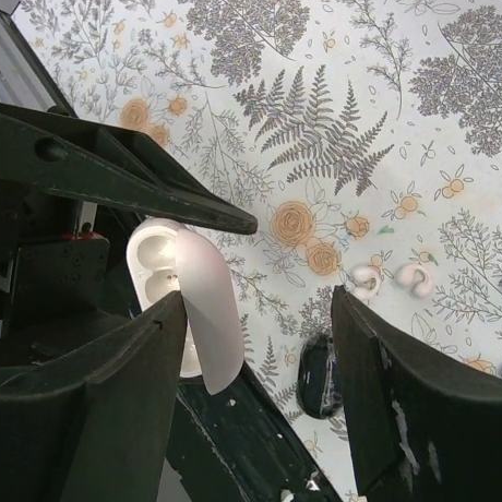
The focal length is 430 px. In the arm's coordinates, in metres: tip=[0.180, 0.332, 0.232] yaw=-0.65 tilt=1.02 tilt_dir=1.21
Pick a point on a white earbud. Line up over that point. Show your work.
White earbud: pixel (405, 277)
Where the gripper would land: (373, 290)
Error right in the picture ≈ 0.024 m
Error up in the picture ≈ 0.010 m
Picture right, in the arm's axes = (cos(yaw), sin(yaw)) = (cos(-0.65), sin(-0.65)) = (0.796, -0.605)
Picture up, in the arm's axes = (-sin(yaw), cos(yaw)) = (0.605, 0.796)
Move = error right * picture right + error up * picture up = 0.024 * (0.796, -0.605) + 0.010 * (0.605, 0.796) = (0.025, -0.007) m
New position = tip + move = (0.180, 0.332) + (0.025, -0.007) = (0.205, 0.325) m
Distance to move = sqrt(0.025^2 + (-0.007)^2) = 0.026 m
Lined up already (within 0.02 m)? 0.026 >= 0.02, so no
